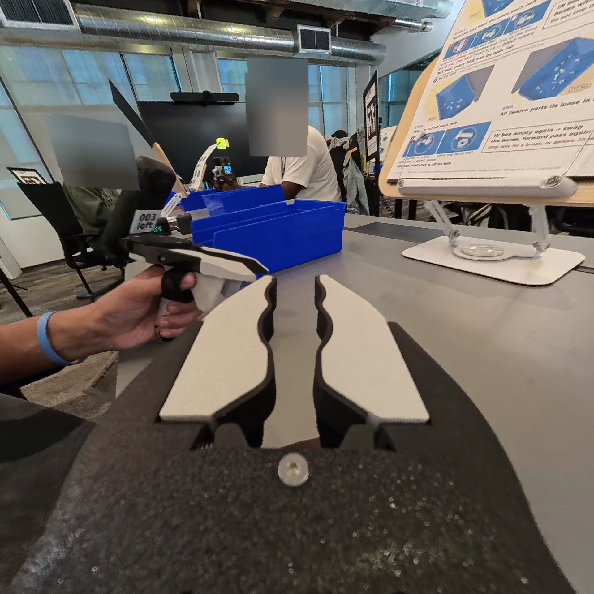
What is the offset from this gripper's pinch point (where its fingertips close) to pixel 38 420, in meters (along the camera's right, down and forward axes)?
(-0.249, 0.129, 0.097)

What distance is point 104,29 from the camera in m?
3.06

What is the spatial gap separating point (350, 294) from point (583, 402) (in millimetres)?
215

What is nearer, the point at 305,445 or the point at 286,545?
the point at 286,545

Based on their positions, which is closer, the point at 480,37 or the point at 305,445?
the point at 305,445

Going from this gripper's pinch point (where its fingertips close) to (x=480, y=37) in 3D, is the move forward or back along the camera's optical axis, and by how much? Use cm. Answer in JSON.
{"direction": "forward", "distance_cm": 21.9}

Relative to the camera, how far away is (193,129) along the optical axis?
11.227 feet

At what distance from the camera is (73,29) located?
284.6 centimetres

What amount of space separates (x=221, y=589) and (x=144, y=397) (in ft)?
0.15

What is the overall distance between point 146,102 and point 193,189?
188.3 centimetres

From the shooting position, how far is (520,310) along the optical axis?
0.29 m

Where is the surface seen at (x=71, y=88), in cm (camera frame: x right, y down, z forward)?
(-326.2, -301.6, 360.7)

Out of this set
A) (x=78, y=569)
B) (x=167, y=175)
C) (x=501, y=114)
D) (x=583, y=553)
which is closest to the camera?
(x=78, y=569)

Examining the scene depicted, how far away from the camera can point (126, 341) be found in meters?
0.30

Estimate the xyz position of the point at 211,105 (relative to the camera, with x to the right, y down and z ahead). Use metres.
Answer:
(-1.174, -2.639, 3.431)

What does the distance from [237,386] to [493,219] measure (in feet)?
7.50

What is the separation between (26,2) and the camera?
8.643ft

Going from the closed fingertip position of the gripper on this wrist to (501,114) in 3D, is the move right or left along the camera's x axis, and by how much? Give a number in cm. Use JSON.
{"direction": "right", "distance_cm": 26.5}

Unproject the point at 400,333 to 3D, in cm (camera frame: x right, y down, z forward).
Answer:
(3.7, 1.3, 8.9)

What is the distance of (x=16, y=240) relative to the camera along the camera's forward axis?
3720mm

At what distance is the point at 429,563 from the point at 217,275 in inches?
9.58

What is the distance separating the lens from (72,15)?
2811 mm

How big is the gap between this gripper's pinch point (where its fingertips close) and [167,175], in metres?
0.23

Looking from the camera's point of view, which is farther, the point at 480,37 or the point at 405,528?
the point at 480,37

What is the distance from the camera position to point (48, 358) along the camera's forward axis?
29.6cm

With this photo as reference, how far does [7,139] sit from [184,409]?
5.72m

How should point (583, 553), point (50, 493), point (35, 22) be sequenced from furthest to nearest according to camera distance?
point (35, 22) → point (50, 493) → point (583, 553)
